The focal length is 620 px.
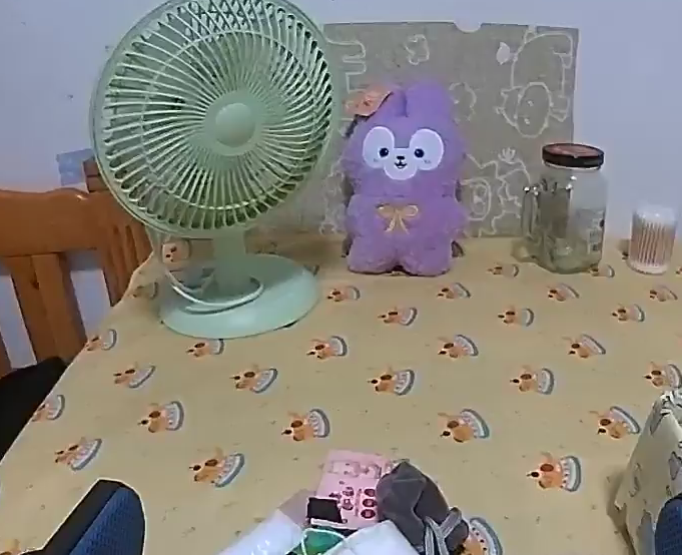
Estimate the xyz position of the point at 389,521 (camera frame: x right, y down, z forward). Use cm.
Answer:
(2.4, 12.7, 30.4)

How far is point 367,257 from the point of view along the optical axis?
71.1 centimetres

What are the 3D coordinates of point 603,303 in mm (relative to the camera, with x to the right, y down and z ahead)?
(277, 25, 612)

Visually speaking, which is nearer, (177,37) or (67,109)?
(177,37)

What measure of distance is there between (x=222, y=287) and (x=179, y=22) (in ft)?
0.94

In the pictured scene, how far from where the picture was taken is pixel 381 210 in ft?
2.26

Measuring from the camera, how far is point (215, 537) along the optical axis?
0.36 m

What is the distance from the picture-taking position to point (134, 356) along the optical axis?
0.57m

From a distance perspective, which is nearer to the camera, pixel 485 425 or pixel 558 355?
pixel 485 425

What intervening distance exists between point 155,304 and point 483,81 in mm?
474

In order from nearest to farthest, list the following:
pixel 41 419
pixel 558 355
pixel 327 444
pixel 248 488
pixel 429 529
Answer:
pixel 429 529 < pixel 248 488 < pixel 327 444 < pixel 41 419 < pixel 558 355

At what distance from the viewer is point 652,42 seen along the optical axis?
0.69 metres

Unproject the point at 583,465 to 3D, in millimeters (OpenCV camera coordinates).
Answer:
(167, 130, 391)

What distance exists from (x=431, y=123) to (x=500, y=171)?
0.13 metres

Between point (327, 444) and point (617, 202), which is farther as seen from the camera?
point (617, 202)

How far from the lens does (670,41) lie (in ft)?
2.24

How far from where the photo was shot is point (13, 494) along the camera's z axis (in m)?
0.39

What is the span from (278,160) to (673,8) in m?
0.56

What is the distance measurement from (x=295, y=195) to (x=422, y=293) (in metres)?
0.18

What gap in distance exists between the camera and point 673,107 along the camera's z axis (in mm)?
719

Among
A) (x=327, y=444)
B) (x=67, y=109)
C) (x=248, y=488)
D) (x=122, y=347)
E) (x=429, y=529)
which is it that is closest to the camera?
(x=429, y=529)

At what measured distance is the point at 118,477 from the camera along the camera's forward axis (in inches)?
16.19

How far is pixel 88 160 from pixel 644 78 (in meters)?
0.73
